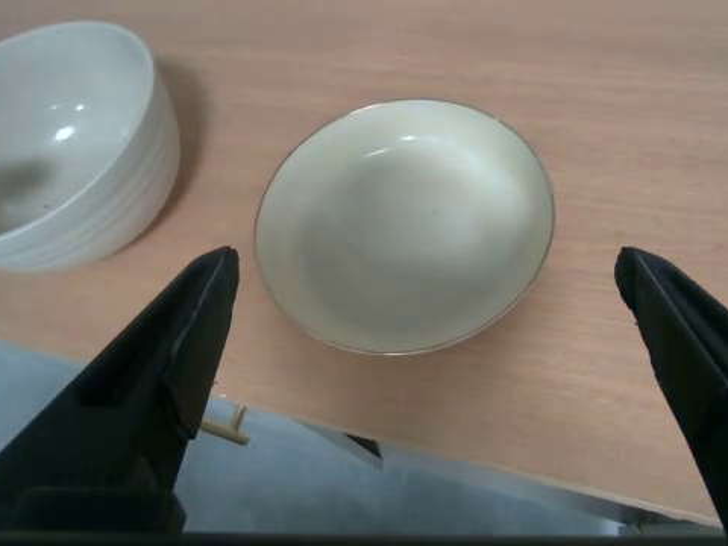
**Question:** Could you check which is nearer to the camera, point (x=220, y=72) or the shallow bowl seen at (x=402, y=225)?
**Answer:** the shallow bowl seen at (x=402, y=225)

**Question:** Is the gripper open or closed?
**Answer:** Open

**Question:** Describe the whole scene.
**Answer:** A shallow, pale cream dish with a thin darker rim sits on a light brown wood-grain tabletop, between two black gripper fingers. A deeper white bowl with ridged sides is partly visible at the upper left. Beyond the table's edge, a grey-blue floor can be seen below.

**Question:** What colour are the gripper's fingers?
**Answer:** Black

